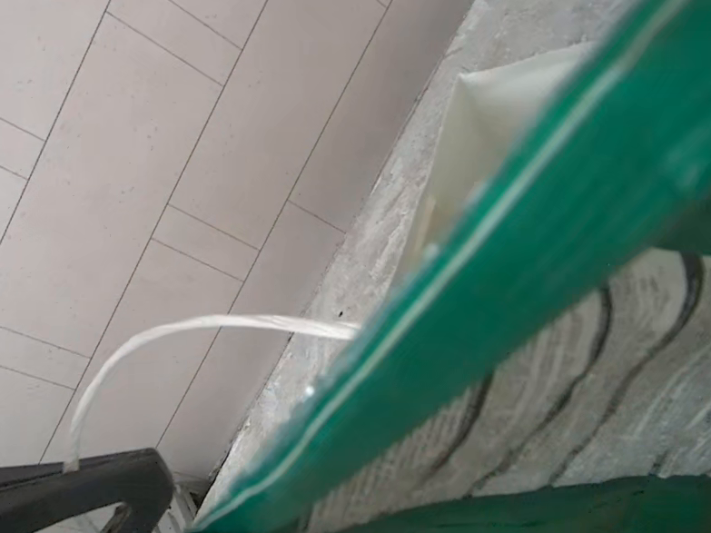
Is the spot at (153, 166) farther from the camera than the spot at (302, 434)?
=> yes
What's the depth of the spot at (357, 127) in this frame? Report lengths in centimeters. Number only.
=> 69.4
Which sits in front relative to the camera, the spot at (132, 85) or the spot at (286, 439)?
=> spot at (286, 439)
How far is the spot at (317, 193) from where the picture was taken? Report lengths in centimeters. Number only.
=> 69.7
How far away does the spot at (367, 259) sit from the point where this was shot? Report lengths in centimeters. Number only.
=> 62.1
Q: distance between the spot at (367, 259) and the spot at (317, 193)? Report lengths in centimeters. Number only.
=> 11.6
